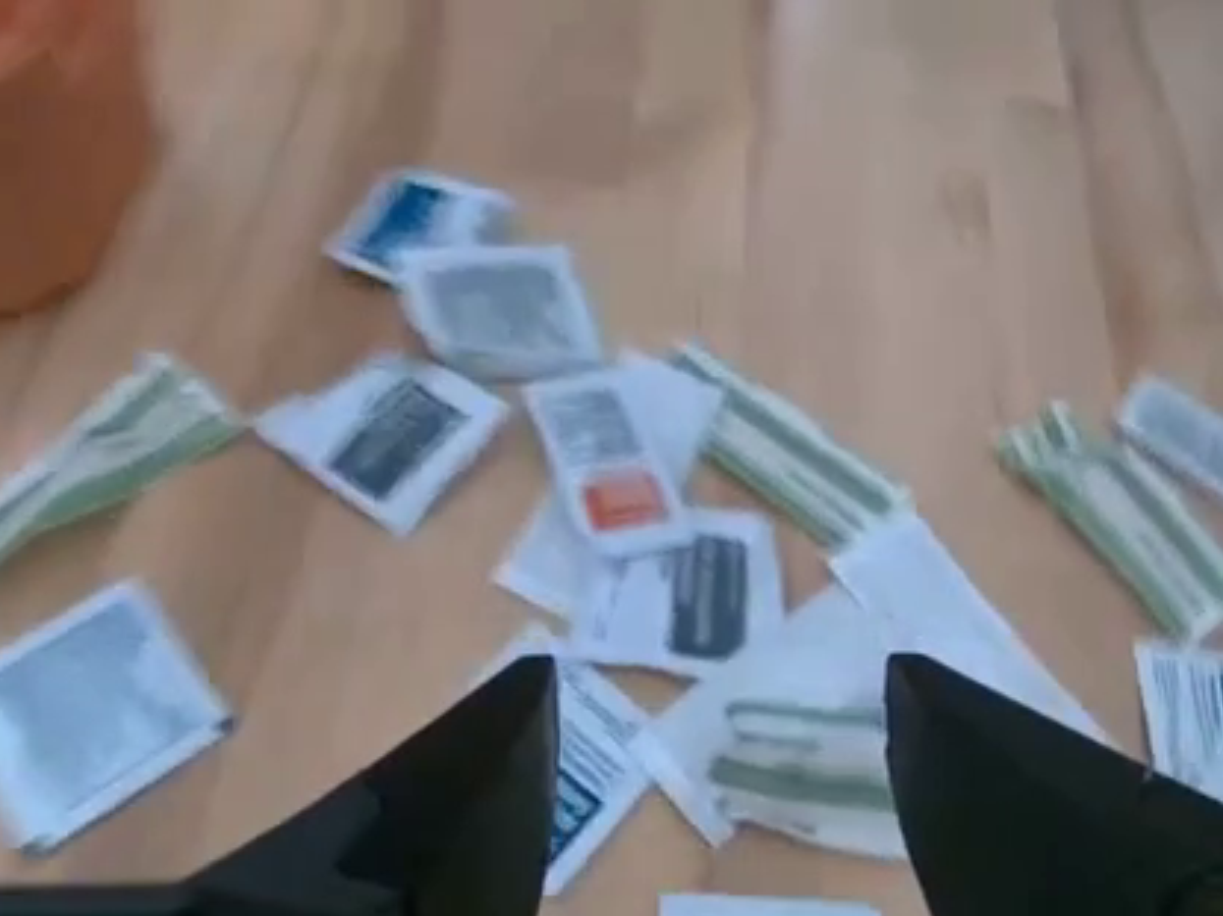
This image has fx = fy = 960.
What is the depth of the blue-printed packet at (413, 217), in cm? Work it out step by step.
Real size: about 5.8 cm
Endpoints: (327, 251), (489, 188)
Size in pixels = sqrt((489 - 327)^2 + (251 - 188)^2) = 174 px
Distance from the camera = focal length * real size / size in pixels = 960 * 5.8 / 174 = 32.0 cm
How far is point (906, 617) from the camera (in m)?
0.264
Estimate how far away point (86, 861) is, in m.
0.205
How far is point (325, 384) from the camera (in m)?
0.276
